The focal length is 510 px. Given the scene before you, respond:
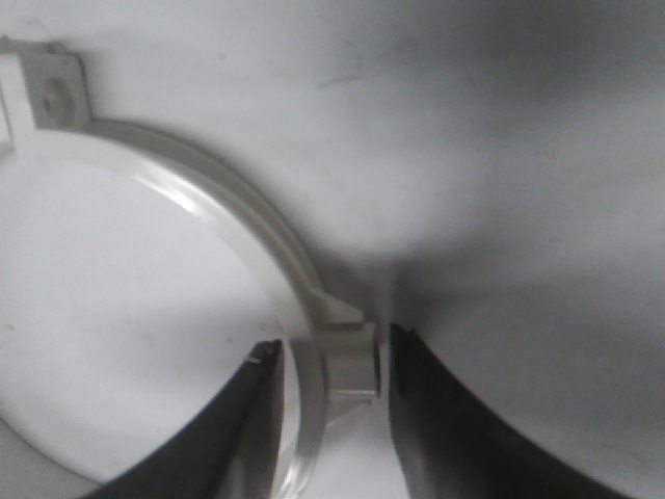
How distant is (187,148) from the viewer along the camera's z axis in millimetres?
121

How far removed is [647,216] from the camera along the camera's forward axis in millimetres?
115

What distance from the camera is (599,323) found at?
12.3cm

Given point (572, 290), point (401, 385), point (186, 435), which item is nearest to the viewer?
point (186, 435)

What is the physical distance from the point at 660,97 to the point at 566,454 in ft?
0.29

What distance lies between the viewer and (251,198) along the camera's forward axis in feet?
0.40

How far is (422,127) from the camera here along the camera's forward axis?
116 millimetres

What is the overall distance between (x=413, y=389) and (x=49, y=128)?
0.09m

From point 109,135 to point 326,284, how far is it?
61 millimetres

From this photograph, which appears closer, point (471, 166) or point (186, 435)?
point (186, 435)

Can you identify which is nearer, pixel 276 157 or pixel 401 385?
pixel 401 385

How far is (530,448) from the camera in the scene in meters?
0.07

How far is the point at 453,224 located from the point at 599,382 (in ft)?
0.18

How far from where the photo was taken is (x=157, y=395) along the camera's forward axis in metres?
0.15

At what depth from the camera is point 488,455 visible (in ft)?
0.23

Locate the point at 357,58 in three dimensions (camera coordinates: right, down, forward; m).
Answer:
(0.006, -0.040, 0.114)

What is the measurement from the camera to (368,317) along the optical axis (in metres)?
0.13

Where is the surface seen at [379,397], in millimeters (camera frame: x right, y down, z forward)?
(13, 43, 137)

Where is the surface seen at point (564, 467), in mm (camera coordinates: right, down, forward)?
(30, 29, 66)

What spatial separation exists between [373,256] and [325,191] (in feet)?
0.07

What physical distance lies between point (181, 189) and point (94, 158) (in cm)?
1.9

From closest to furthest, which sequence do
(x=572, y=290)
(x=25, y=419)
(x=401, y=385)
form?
(x=401, y=385), (x=572, y=290), (x=25, y=419)
